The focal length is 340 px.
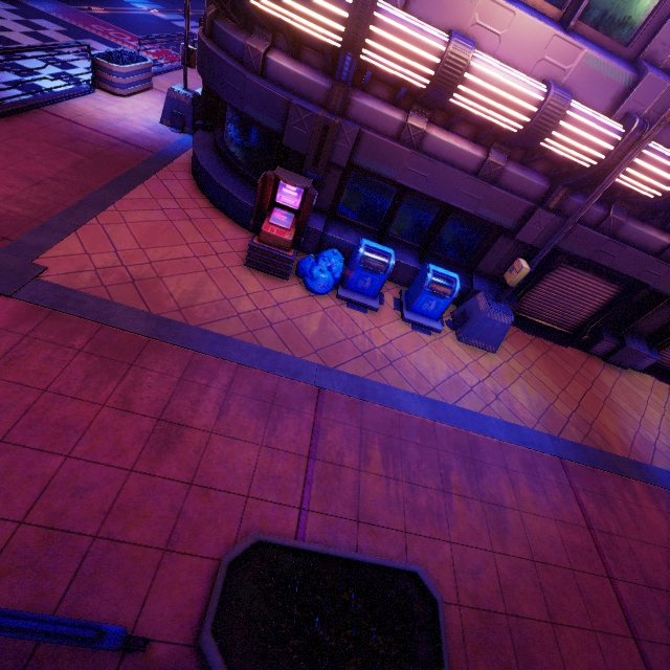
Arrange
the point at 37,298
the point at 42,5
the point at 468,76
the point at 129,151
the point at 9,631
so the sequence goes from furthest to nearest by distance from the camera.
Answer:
the point at 42,5 > the point at 129,151 > the point at 468,76 > the point at 37,298 > the point at 9,631

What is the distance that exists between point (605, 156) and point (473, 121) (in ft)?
7.91

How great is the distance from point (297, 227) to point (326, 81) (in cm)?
273

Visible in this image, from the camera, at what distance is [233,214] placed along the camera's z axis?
26.7ft

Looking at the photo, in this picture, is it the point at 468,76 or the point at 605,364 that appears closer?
the point at 468,76

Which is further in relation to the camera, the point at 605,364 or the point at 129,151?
the point at 605,364

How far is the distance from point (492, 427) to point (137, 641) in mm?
6070

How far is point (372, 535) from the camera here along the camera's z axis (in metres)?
4.41

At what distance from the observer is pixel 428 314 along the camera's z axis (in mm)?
8047

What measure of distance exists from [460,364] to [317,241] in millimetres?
4406

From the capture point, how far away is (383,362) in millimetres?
6703

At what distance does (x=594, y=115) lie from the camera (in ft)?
18.6

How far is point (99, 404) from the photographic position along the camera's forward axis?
4.35 m

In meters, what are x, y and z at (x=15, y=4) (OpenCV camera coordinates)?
(-13.28, -13.71, 13.91)

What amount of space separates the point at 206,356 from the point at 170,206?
4451 millimetres

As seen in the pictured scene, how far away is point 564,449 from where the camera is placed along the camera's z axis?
678 centimetres

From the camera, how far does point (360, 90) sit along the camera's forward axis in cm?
648

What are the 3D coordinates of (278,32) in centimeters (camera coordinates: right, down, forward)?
(-104, -560, 621)

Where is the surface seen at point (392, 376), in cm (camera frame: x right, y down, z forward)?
(111, 81, 652)

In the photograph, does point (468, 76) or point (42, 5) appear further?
point (42, 5)

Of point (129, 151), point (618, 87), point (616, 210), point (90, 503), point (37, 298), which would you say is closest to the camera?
point (90, 503)

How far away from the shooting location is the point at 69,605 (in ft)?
10.1

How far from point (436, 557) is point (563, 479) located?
340 centimetres
